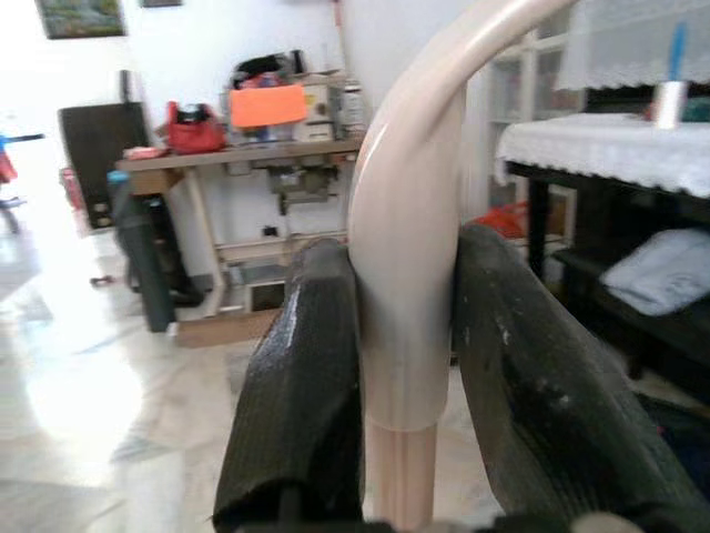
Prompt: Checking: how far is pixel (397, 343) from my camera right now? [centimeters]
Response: approximately 8.9 centimeters

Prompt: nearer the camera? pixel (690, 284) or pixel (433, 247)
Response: pixel (433, 247)

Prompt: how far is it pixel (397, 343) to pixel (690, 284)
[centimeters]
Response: approximately 98.4 centimeters

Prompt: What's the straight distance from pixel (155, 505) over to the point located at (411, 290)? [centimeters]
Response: approximately 122.0 centimeters

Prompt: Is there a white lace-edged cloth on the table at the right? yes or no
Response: Yes, the table on the right has a white cloth with a lace edge.

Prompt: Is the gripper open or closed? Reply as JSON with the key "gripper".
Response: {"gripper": "closed"}

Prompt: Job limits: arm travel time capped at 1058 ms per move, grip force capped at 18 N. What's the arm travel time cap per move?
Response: The arm travel time is capped at 1058 ms per move.

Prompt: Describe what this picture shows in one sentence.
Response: Two black gripper fingers are around a glossy beige curved handle in a bright room with a shiny tiled floor, a cluttered work table at the back and a lace-covered table on the right.

